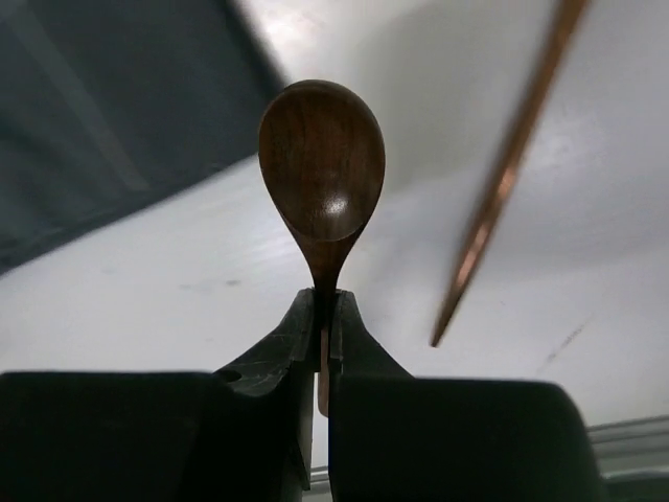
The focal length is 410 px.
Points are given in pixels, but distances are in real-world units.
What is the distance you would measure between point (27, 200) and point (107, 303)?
0.224 feet

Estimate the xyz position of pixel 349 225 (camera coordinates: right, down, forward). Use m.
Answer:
(0.002, -0.006, 0.109)

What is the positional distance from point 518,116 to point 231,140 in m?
0.10

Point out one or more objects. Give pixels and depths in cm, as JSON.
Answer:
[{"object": "thin copper-coloured utensil", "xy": [509, 173], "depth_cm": 14.6}, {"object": "dark wooden spoon", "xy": [322, 173], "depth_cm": 10.1}]

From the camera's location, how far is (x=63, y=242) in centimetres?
18.6

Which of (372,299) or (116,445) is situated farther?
(372,299)

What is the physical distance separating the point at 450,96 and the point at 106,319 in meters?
0.20

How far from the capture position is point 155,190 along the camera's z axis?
6.26 inches

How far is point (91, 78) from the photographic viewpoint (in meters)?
0.14

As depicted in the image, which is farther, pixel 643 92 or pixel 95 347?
pixel 95 347

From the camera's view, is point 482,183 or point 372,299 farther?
point 372,299

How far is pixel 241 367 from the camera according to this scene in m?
0.08

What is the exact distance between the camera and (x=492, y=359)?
207 mm

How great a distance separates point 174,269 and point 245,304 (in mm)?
37

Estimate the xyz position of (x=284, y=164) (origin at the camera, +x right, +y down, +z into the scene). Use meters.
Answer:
(-0.015, -0.021, 0.102)

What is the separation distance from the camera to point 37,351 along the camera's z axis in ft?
0.79

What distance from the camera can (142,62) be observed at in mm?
132

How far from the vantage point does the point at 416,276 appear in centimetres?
18.2
